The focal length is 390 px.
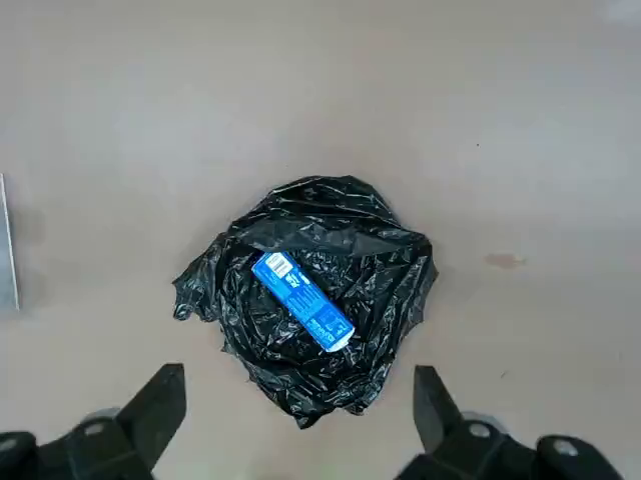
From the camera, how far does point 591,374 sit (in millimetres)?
681

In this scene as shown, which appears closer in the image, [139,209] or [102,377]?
[139,209]

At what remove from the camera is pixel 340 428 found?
27.32 inches

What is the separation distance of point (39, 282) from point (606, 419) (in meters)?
1.018

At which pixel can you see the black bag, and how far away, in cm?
(391,270), 62.7 cm

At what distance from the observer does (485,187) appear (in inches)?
24.45

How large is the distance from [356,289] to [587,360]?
43.3cm

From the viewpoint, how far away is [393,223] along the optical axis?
59.5 cm

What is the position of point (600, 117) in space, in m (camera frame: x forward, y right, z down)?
(0.604, 0.436, -0.201)

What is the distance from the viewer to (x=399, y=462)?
0.707 meters

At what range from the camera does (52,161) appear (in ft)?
1.974

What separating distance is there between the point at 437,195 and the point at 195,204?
1.264 ft

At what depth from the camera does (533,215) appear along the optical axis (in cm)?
63.0

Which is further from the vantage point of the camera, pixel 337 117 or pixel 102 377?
pixel 102 377

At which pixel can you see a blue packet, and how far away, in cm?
(302, 301), 58.4 cm

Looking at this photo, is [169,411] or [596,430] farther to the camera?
[596,430]

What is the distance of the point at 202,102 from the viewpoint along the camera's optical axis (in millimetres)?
588

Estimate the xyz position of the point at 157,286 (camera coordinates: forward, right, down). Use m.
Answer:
(0.644, -0.273, 0.068)

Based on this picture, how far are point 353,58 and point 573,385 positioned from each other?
0.673 metres
